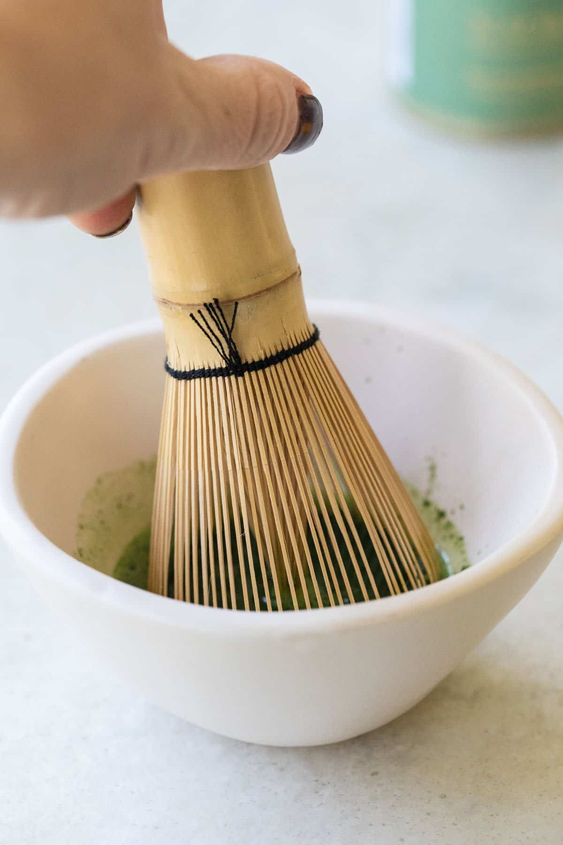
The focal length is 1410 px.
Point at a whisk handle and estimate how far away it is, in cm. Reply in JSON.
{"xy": [214, 235], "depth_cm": 25.0}
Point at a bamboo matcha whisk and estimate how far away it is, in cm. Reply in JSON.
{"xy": [261, 422], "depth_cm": 26.8}
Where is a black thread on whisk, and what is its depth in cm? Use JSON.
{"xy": [229, 346], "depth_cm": 26.0}
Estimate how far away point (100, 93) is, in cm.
20.8
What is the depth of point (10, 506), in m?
0.26
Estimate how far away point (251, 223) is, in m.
0.25
